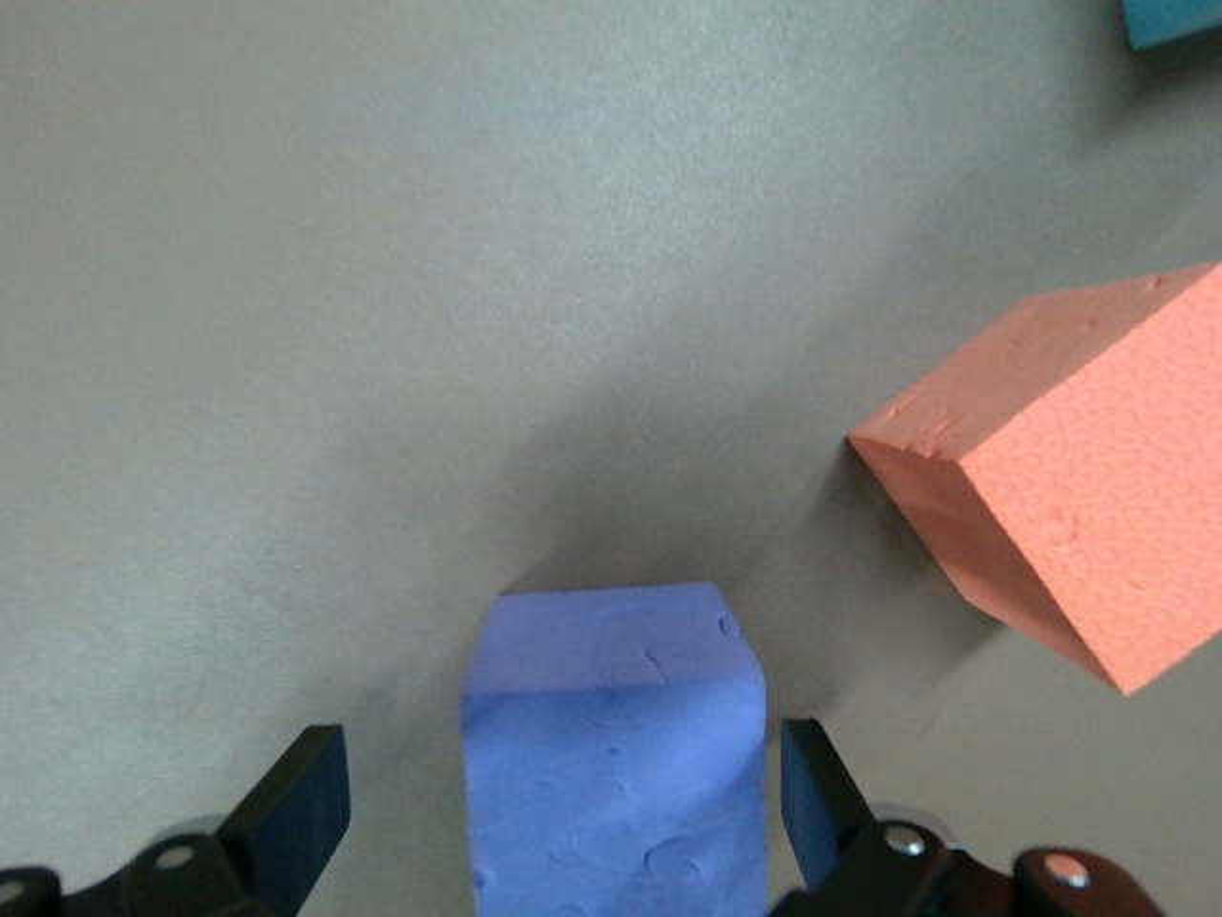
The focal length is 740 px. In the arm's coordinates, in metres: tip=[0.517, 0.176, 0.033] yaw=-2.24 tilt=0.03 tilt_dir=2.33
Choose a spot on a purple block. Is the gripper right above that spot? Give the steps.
Purple block: at (615, 755)
Spot straight below the gripper: (566, 730)
Error right in the image ≈ 0.011 m
Error up in the image ≈ 0.004 m
Image right, in the arm's axes = (cos(yaw), sin(yaw)) = (cos(-2.24), sin(-2.24)) = (-0.620, -0.784)
Image up, in the arm's axes = (-sin(yaw), cos(yaw)) = (0.784, -0.620)
Move = error right * image right + error up * image up = 0.011 * (-0.620, -0.784) + 0.004 * (0.784, -0.620) = (-0.004, -0.011) m
New position = tip + move = (0.517, 0.176) + (-0.004, -0.011) = (0.513, 0.165) m
Length of the move = sqrt((-0.004)^2 + (-0.011)^2) = 0.012 m
Lined up (within 0.02 m)? 0.012 < 0.02, so yes
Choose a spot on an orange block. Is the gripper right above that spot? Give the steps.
Orange block: at (1072, 495)
Spot straight below the gripper: (566, 730)
Error right in the image ≈ 0.097 m
Error up in the image ≈ 0.055 m
Image right, in the arm's axes = (cos(yaw), sin(yaw)) = (cos(-2.24), sin(-2.24)) = (-0.620, -0.784)
Image up, in the arm's axes = (-sin(yaw), cos(yaw)) = (0.784, -0.620)
Move = error right * image right + error up * image up = 0.097 * (-0.620, -0.784) + 0.055 * (0.784, -0.620) = (-0.017, -0.110) m
New position = tip + move = (0.517, 0.176) + (-0.017, -0.110) = (0.500, 0.066) m
Length of the move = sqrt((-0.017)^2 + (-0.110)^2) = 0.111 m
Lined up (within 0.02 m)? 0.111 >= 0.02, so no
